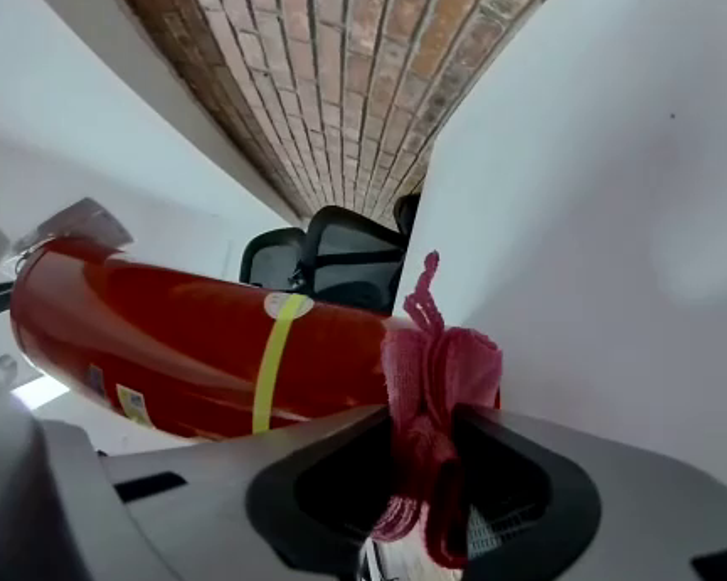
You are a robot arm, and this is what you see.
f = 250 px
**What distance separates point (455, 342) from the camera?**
0.099 metres

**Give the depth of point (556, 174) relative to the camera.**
0.134 metres

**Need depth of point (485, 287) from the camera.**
0.206 metres

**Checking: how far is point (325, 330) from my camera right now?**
0.161 metres

